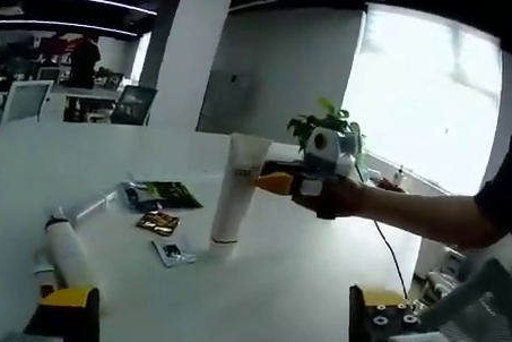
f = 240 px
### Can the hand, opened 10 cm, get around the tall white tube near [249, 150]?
yes

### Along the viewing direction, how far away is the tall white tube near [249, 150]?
Maybe 11.7 in.

